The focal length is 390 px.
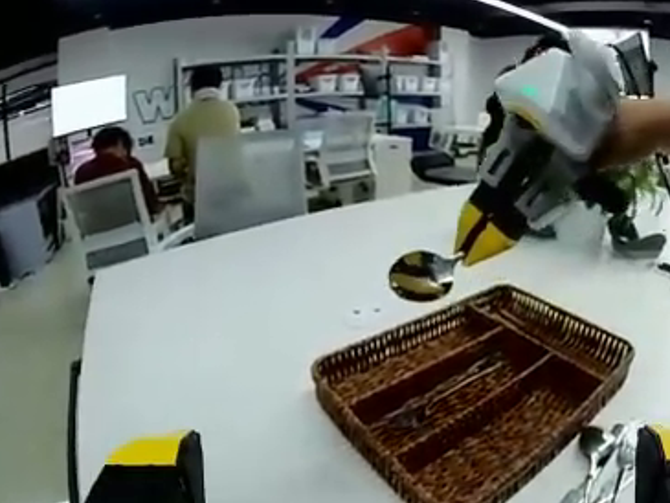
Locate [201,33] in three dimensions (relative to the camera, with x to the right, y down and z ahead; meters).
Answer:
(-1.821, -2.730, 4.135)

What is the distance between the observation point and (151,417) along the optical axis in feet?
1.37

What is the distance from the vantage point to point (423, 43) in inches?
209.70

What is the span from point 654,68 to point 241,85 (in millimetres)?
4434

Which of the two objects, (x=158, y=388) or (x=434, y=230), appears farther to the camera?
(x=434, y=230)

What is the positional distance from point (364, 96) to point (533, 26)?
3.10 metres

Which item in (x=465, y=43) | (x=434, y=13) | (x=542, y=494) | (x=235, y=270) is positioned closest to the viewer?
(x=542, y=494)

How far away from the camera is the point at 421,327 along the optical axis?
51.6 cm

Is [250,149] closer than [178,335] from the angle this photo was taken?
No

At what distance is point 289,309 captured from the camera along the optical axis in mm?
662

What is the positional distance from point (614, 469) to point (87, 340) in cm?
82.1

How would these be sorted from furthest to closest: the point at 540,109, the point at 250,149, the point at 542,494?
the point at 250,149 → the point at 542,494 → the point at 540,109

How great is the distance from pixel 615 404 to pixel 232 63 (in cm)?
507.5

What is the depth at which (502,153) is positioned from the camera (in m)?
0.28

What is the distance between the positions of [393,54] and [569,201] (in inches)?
228.48

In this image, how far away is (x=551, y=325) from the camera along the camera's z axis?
50.2 centimetres

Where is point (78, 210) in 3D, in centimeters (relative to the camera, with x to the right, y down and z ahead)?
(-127.3, -21.0, 156.8)

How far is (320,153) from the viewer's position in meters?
2.92

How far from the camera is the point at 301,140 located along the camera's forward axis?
1.52 metres

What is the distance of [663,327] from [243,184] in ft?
4.72

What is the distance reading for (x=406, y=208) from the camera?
1.19 m

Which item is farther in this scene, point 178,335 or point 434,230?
point 434,230

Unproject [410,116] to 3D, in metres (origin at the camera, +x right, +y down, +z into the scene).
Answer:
(1.023, -1.939, 5.197)
